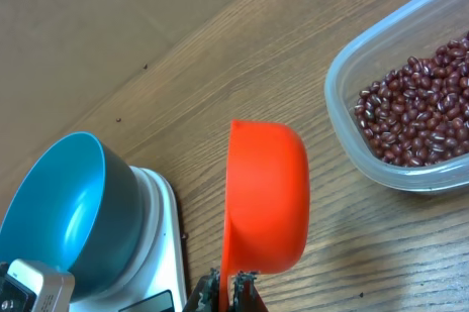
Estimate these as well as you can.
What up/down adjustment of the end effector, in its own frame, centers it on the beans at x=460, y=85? Up: 3.8 centimeters.
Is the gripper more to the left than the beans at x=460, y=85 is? Yes.
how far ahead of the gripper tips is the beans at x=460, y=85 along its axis Around 13.0 centimeters.
